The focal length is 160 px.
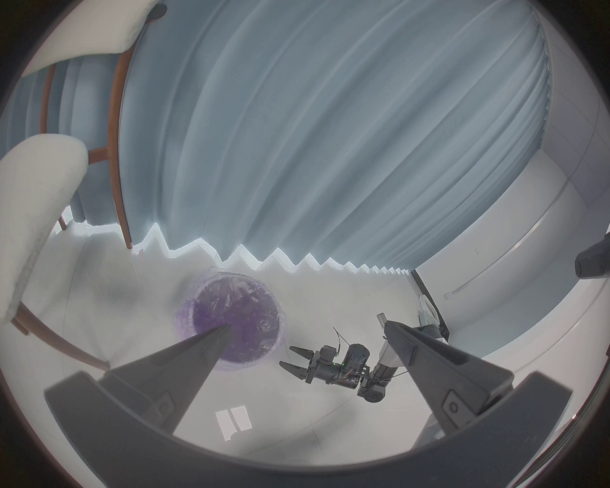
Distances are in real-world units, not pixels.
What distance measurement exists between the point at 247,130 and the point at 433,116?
0.61 meters

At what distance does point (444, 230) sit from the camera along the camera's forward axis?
4.037 feet

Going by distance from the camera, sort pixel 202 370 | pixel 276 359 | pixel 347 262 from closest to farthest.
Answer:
pixel 202 370 < pixel 276 359 < pixel 347 262

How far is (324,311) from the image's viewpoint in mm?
822

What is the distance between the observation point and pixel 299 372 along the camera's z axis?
0.34 meters

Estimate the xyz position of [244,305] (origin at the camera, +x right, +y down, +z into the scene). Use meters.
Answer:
(-0.160, 0.163, 0.409)

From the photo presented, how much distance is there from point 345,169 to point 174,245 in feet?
2.34

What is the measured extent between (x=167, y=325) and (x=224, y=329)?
1.761 ft

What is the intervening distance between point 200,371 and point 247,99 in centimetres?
50.9

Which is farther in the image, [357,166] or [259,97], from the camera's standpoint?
[357,166]

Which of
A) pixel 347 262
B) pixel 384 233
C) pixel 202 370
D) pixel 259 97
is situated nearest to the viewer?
pixel 202 370

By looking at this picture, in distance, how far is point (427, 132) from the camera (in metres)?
0.41

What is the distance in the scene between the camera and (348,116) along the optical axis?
0.38 metres

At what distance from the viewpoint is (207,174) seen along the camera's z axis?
431 mm

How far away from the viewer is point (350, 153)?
43.5cm

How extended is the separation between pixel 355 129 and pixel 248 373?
0.82 meters

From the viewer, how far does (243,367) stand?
282 millimetres

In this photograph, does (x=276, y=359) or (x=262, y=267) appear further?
(x=262, y=267)

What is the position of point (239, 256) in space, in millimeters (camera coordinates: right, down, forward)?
(-303, 57, 741)

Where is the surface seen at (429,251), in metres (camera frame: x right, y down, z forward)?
(1.402, 0.080, 1.568)

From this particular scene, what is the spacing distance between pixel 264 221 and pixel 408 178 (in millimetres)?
641

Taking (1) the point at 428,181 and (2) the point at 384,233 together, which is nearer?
(1) the point at 428,181

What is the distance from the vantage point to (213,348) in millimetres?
73
